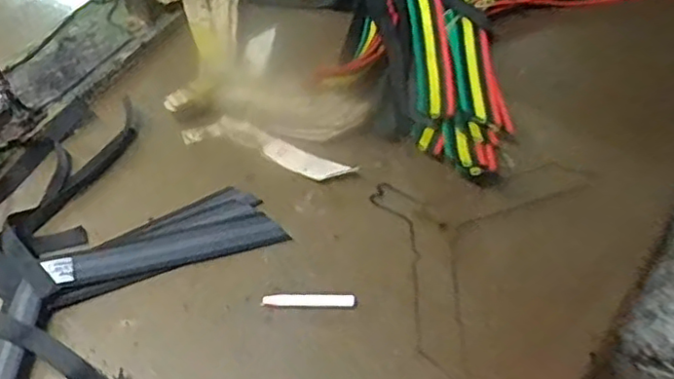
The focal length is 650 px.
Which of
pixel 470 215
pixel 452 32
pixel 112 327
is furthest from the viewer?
pixel 452 32

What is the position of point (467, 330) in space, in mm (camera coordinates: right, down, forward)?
(89, 101, 506)

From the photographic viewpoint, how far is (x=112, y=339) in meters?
0.479

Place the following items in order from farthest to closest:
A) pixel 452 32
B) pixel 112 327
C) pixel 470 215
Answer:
pixel 452 32 > pixel 470 215 > pixel 112 327

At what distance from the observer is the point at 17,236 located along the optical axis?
1.641 ft

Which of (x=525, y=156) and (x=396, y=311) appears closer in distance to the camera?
(x=396, y=311)

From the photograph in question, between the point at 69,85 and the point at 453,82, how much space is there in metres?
0.367

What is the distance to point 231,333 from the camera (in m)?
0.493

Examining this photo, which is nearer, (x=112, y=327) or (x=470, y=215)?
(x=112, y=327)

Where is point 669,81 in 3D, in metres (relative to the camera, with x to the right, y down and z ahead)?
(0.329, -0.113, 0.754)

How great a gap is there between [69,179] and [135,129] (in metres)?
0.083

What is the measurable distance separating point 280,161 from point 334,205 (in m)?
0.065

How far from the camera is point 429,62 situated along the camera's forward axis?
0.638m

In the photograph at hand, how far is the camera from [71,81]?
0.609 meters

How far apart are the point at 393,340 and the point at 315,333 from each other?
0.056m

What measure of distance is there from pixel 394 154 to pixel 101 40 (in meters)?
0.327

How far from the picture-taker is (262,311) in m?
0.503

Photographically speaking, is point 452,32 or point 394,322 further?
point 452,32

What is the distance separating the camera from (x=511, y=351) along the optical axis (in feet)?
1.650

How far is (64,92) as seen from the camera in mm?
602

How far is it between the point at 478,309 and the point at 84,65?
43.0 centimetres

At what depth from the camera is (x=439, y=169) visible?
0.590 m

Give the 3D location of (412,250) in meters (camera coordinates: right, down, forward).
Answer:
(0.055, 0.048, 0.538)
